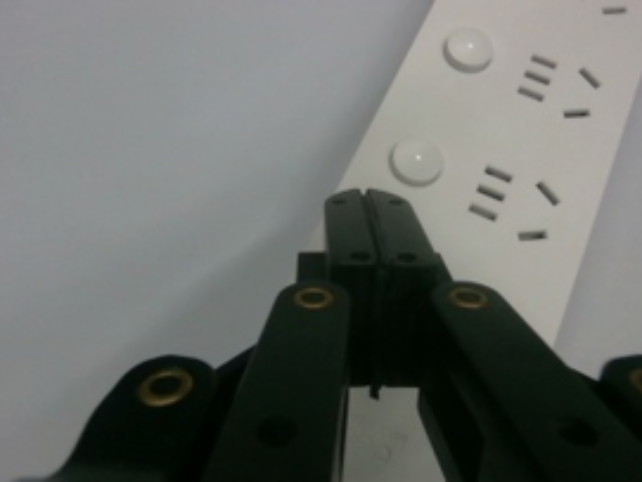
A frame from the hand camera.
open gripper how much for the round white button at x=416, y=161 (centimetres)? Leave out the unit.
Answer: 1.5
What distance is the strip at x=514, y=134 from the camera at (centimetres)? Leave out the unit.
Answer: 13.1
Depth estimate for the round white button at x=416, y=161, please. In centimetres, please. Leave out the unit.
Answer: 12.7
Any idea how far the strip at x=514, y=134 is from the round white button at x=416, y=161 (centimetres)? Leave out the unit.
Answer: 3.1
